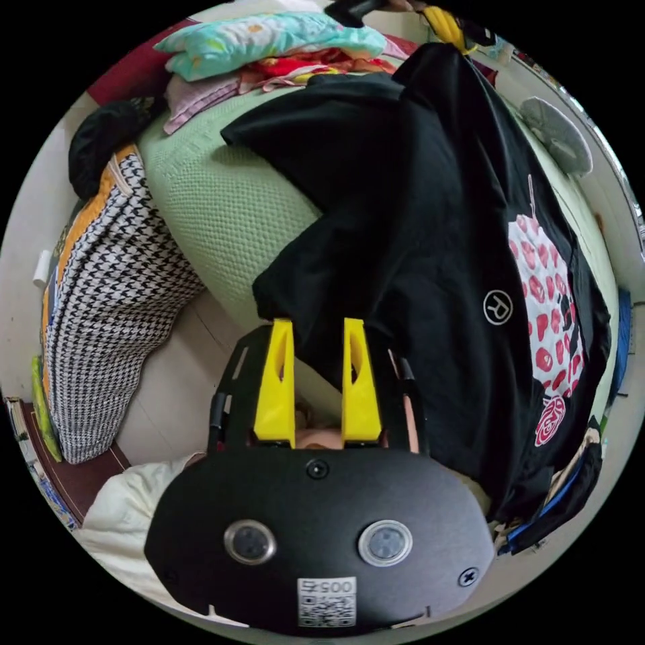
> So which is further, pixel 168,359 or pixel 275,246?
Pixel 168,359
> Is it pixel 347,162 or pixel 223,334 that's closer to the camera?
Pixel 347,162
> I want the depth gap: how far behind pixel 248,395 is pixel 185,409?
48.5 cm
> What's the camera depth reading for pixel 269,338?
9.5 cm
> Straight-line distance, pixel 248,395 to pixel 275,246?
14.3 cm
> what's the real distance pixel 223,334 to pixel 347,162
59.8 cm
